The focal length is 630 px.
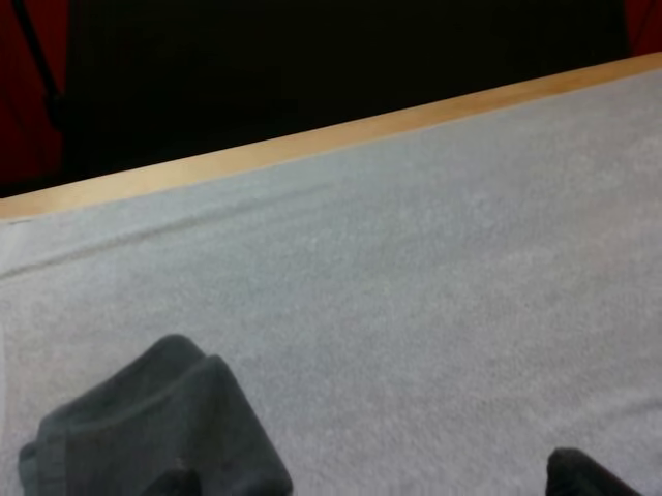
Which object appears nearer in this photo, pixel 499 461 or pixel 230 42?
pixel 499 461

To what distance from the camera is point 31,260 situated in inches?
17.49

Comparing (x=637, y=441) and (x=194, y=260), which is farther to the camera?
(x=194, y=260)

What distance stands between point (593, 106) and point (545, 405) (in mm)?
298

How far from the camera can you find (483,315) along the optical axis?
0.387m

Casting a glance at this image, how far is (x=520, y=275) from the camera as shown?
40.8 cm

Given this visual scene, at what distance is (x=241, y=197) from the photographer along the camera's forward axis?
0.480 meters

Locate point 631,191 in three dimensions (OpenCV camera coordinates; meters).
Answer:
(0.206, -0.049, 0.456)

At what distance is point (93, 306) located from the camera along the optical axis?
41.1cm

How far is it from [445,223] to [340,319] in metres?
0.112

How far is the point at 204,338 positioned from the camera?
0.385 meters

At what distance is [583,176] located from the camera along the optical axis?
471 millimetres

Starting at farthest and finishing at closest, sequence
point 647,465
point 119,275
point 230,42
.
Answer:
point 230,42, point 119,275, point 647,465

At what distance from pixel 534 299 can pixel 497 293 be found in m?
0.023

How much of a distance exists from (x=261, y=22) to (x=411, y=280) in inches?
21.21

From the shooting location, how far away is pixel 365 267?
0.422m

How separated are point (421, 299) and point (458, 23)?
0.497 meters

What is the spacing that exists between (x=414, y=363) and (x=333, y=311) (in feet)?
0.206

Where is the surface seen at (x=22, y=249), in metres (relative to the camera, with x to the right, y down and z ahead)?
(-0.230, -0.007, 0.453)

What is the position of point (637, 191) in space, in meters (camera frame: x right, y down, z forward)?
(0.210, -0.049, 0.455)

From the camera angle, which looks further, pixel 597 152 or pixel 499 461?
pixel 597 152

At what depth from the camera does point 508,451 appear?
32.5cm

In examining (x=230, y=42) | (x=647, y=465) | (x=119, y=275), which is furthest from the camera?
(x=230, y=42)
